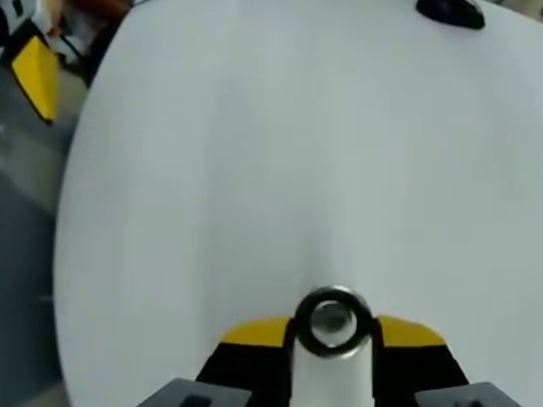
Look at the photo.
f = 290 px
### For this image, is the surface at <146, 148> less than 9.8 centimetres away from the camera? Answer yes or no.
No

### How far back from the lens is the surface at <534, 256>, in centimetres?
Approx. 18.0 centimetres

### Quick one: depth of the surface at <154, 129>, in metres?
Approx. 0.245 metres

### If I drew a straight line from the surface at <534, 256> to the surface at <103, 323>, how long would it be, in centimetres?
Approx. 38.7 centimetres

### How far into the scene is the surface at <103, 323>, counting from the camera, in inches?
Approx. 7.7 inches

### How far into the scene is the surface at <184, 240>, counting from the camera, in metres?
Approx. 0.212 metres

